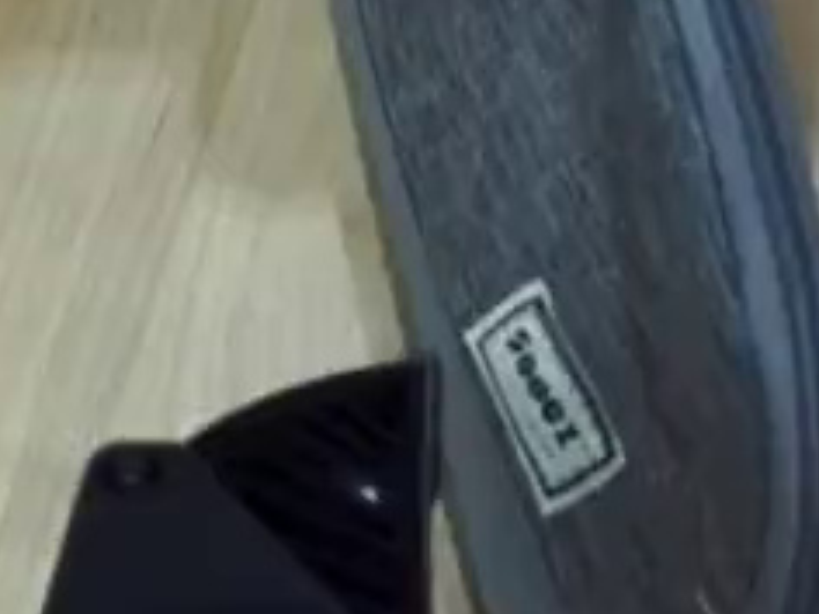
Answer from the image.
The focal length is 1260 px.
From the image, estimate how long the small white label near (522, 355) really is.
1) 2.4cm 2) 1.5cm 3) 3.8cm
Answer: 3
